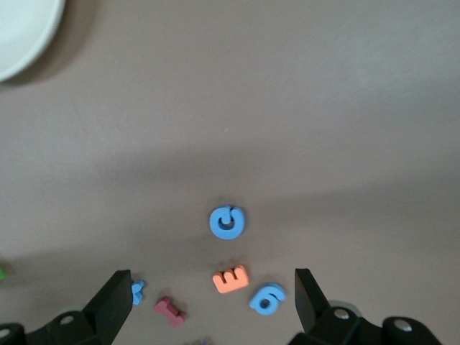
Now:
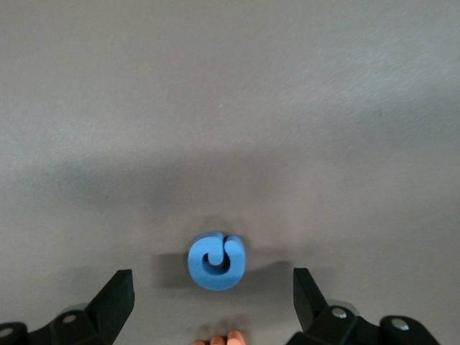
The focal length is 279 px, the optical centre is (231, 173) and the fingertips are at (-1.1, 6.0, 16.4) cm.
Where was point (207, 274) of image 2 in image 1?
[221, 229]
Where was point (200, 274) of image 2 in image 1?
[216, 229]
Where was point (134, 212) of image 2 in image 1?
[166, 191]
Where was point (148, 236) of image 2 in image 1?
[178, 207]
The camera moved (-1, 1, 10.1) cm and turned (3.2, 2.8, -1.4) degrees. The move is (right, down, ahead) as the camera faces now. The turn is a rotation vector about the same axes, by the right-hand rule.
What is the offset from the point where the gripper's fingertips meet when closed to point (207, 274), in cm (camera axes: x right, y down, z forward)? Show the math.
In image 1: (221, 229)
Lens distortion: small
With the camera's turn undone = (221, 229) rotated by (-3.2, -2.8, 1.4) degrees = (206, 245)
Shift in y = 245 - 274 = -29 px
Pixels from centre = 245 - 173 = 72 px
Depth = (focal length × move down - pixels from centre × move ahead) / shift = (279 × 1 - 72 × 10.1) / (-29) = (279 - 727.2) / (-29) = -448.2 / (-29) = 15.5 cm
Right of the camera = (x - centre x) × depth / focal length = (207 - 231) × 15.5 / 279 = -1.3 cm
Down from the camera = (y - centre y) × depth / focal length = (274 - 173) × 15.5 / 279 = 5.6 cm
Offset = (right, down, depth) - fingertips = (-1.3, 5.6, 15.5) - (-1.1, 6.0, 16.4) = (-0.2, -0.4, -0.9) cm
Between the fingers? yes
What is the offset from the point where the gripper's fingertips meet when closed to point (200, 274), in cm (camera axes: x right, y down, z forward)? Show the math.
In image 1: (216, 229)
Lens distortion: small
With the camera's turn undone = (216, 229) rotated by (-3.2, -2.8, 1.4) degrees = (200, 245)
Shift in y = 245 - 274 = -29 px
Pixels from centre = 245 - 173 = 72 px
Depth = (focal length × move down - pixels from centre × move ahead) / shift = (279 × 1 - 72 × 10.1) / (-29) = (279 - 727.2) / (-29) = -448.2 / (-29) = 15.5 cm
Right of the camera = (x - centre x) × depth / focal length = (200 - 231) × 15.5 / 279 = -1.7 cm
Down from the camera = (y - centre y) × depth / focal length = (274 - 173) × 15.5 / 279 = 5.6 cm
Offset = (right, down, depth) - fingertips = (-1.7, 5.6, 15.5) - (-1.1, 6.0, 16.4) = (-0.6, -0.4, -0.9) cm
Between the fingers? yes
